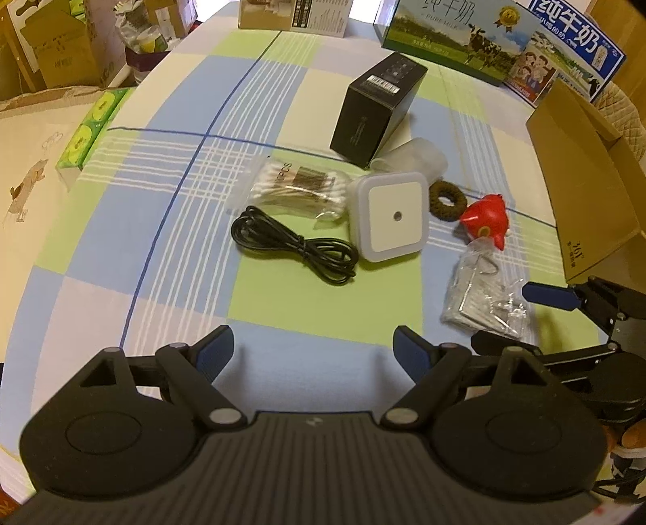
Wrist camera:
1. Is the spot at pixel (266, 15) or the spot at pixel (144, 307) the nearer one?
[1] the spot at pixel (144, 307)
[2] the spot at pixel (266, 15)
[1]
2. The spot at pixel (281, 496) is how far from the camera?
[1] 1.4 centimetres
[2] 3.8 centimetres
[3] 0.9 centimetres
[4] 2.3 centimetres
[2]
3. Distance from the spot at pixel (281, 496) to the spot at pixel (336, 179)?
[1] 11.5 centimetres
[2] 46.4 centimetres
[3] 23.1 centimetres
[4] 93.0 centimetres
[3]
